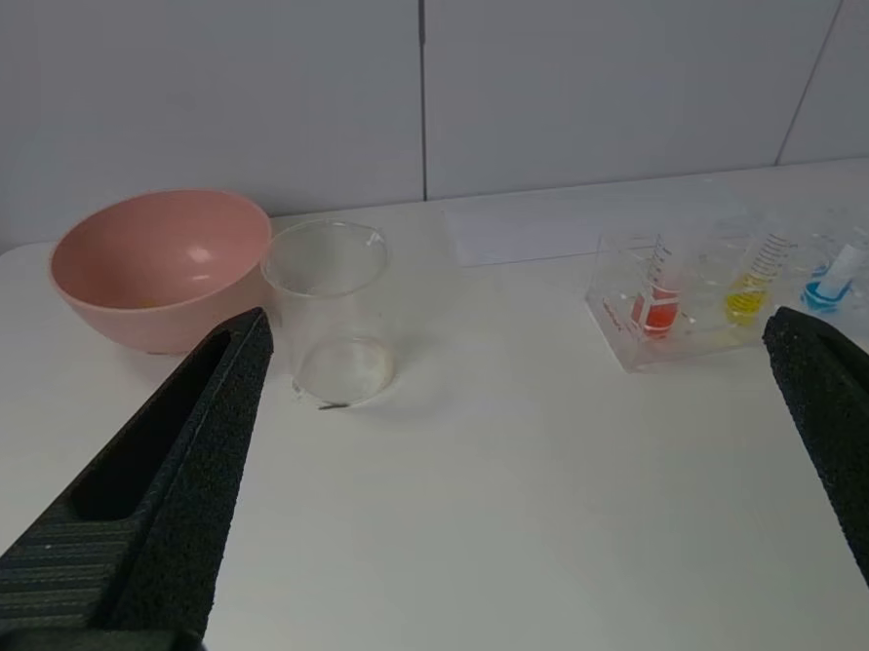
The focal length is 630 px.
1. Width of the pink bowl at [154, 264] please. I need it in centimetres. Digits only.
13.5
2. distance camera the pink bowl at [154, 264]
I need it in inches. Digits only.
19.3
